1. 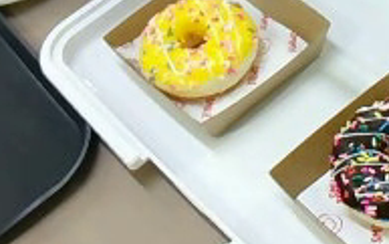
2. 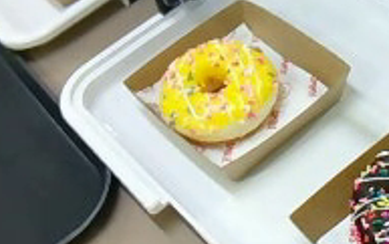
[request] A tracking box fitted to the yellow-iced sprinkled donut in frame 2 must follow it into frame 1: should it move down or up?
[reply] up
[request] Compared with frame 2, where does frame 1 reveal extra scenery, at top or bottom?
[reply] bottom
